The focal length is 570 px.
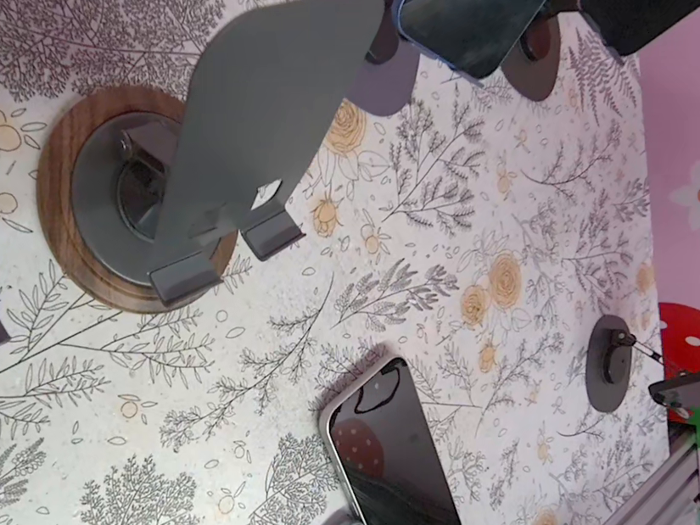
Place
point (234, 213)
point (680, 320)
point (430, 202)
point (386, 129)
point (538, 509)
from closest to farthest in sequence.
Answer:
point (234, 213) < point (386, 129) < point (430, 202) < point (538, 509) < point (680, 320)

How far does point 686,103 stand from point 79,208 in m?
0.601

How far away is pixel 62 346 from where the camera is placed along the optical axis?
0.230m

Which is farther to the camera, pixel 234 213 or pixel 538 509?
pixel 538 509

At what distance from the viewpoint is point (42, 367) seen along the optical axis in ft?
0.732

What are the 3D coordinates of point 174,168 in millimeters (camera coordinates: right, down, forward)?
(-50, -24, 158)

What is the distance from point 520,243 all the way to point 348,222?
6.85 inches

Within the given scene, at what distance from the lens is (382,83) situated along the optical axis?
1.176 feet

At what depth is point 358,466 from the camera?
326 millimetres

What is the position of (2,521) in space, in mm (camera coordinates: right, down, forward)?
(-142, 99, 209)

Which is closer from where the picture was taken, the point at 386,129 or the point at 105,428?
the point at 105,428

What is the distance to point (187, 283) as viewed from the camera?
0.668ft

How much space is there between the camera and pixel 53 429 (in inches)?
8.84

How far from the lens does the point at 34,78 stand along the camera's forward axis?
0.750 ft

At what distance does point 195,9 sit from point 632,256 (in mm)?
463

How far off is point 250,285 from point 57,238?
0.099 meters

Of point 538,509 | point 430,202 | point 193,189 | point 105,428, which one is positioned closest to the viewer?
point 193,189

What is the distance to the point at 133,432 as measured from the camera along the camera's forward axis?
9.75 inches

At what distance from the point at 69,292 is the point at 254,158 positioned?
109 mm

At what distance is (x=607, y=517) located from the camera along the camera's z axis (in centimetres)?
54.2

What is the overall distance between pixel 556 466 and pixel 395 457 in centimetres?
20.4

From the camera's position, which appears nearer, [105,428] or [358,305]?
[105,428]

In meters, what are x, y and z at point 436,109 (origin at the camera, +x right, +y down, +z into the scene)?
(0.053, -0.091, 0.394)
